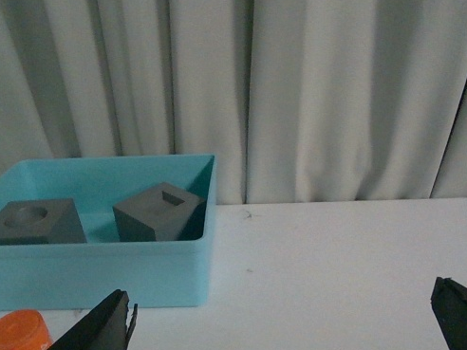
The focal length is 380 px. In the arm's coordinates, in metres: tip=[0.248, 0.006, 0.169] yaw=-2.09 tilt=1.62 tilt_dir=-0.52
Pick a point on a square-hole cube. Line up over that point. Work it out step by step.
Square-hole cube: at (41, 220)
Spot straight below the gripper: below the image
Offset right in the image ~ -0.254 m
Offset up in the image ~ 0.326 m
Image right, in the arm's axes = (cos(yaw), sin(yaw)) = (cos(-2.09), sin(-2.09)) = (-0.496, -0.868)
Image up, in the arm's axes = (-sin(yaw), cos(yaw)) = (0.868, -0.496)
Move = offset right * image right + offset up * image up = -0.254 * (-0.496, -0.868) + 0.326 * (0.868, -0.496) = (0.409, 0.059) m
New position = tip + move = (0.248, 0.006) + (0.409, 0.059) = (0.657, 0.065) m
Distance to move = sqrt(0.409**2 + 0.059**2) = 0.413 m
Lined up before moving (within 0.02 m)? 0.413 >= 0.02, so no
